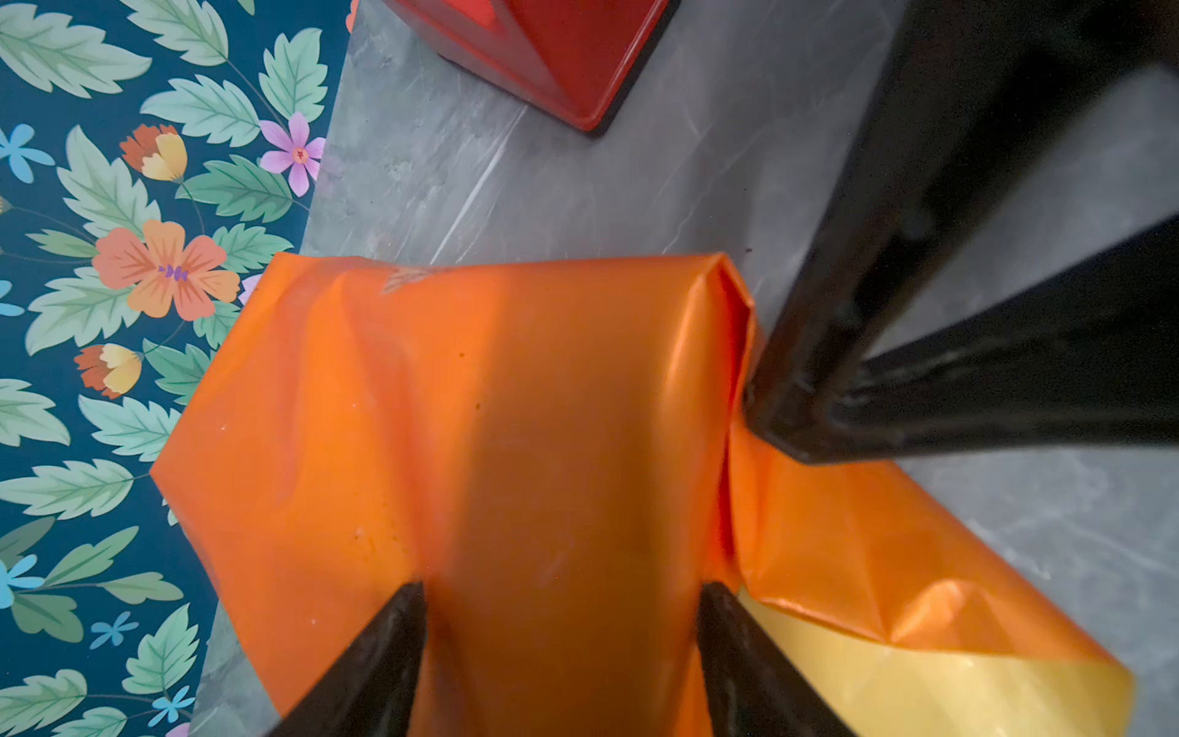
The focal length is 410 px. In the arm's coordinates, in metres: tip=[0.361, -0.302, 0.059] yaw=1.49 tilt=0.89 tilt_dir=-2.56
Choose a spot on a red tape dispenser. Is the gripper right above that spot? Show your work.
Red tape dispenser: at (560, 57)
Where the gripper would land: (564, 611)
Offset right in the picture: about -0.012 m
Offset up in the picture: about 0.162 m
Picture right, in the arm's axes = (cos(yaw), sin(yaw)) = (cos(1.49), sin(1.49)) = (0.081, 0.997)
Picture up, in the arm's axes = (-sin(yaw), cos(yaw)) = (-0.997, 0.081)
Move = offset right * picture right + offset up * picture up = -0.012 * (0.081, 0.997) + 0.162 * (-0.997, 0.081) = (-0.162, 0.001) m
Target = tip + move = (0.361, -0.302) + (-0.162, 0.001) = (0.199, -0.301) m
Length of the move = sqrt((-0.162)^2 + 0.001^2) = 0.162 m
Lined up (within 0.02 m)? 0.162 >= 0.02, so no
